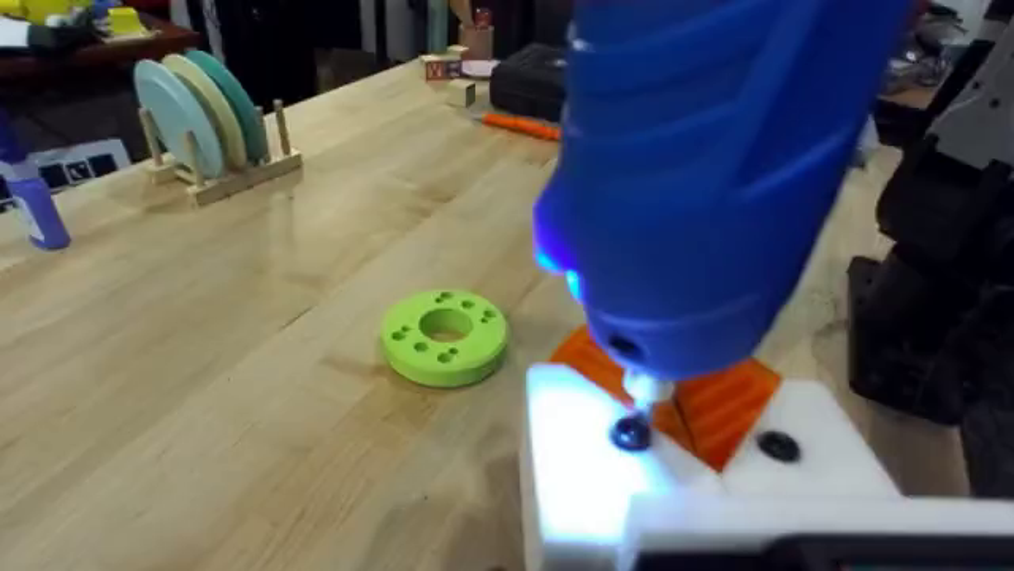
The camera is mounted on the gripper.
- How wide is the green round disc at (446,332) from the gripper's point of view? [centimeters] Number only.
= 8.5
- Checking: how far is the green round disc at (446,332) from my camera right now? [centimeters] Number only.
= 42.6
